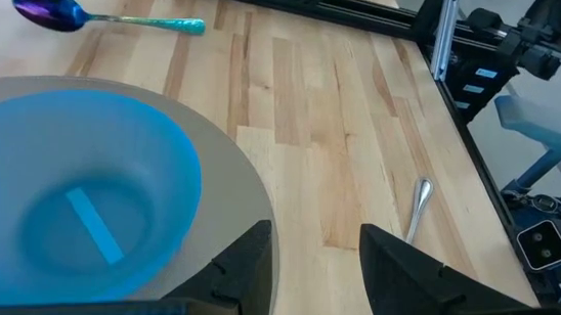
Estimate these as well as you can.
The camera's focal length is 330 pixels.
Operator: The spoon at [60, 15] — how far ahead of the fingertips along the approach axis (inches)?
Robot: 11.4 in
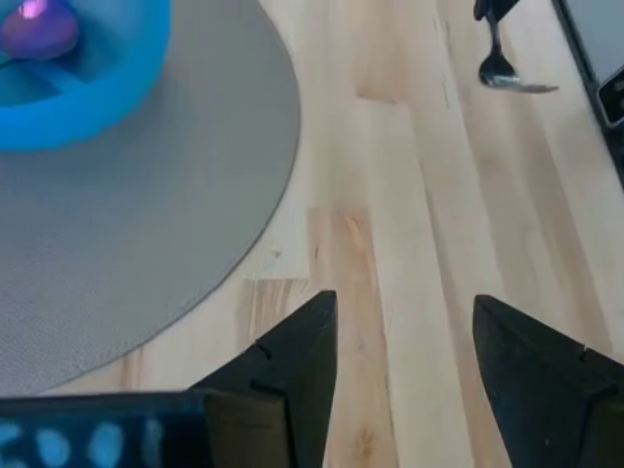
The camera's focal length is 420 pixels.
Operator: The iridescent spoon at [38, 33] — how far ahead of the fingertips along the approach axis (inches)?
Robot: 6.9 in
